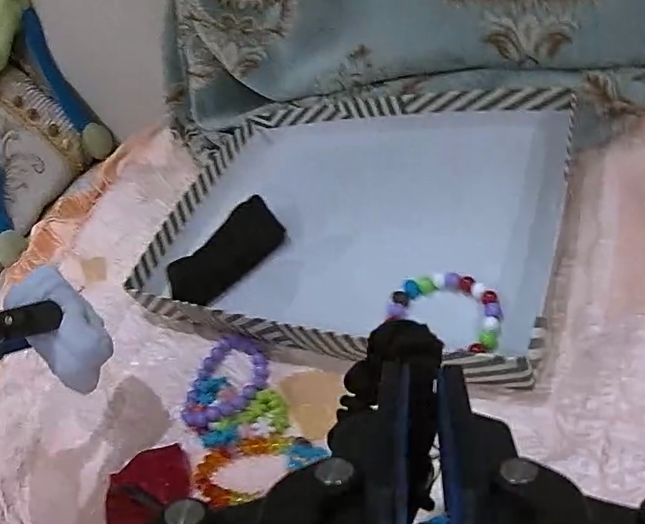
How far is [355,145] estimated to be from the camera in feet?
1.396

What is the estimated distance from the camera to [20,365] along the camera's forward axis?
1.480 ft

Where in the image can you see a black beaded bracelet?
(401, 345)

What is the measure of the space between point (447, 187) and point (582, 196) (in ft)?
0.328

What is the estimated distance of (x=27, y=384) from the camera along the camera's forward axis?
41.2 centimetres

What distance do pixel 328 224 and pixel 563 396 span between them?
0.223m

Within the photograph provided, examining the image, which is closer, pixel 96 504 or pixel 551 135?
pixel 96 504

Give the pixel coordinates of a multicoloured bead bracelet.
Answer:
(448, 306)

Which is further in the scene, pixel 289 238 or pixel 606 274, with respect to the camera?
pixel 289 238

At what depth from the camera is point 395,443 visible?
0.291 feet

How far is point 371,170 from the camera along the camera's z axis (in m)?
0.392

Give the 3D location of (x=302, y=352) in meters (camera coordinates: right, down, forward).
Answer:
(-0.014, 0.057, 0.302)

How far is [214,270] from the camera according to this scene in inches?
14.48

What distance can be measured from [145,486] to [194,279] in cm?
16.7

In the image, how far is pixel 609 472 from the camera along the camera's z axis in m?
0.171

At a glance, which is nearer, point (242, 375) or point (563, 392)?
point (563, 392)

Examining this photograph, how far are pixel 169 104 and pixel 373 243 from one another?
0.393 metres

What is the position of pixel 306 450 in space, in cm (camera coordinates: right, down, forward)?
(-1.2, 10.0, 24.2)

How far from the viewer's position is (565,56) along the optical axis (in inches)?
12.97

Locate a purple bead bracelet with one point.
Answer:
(225, 377)
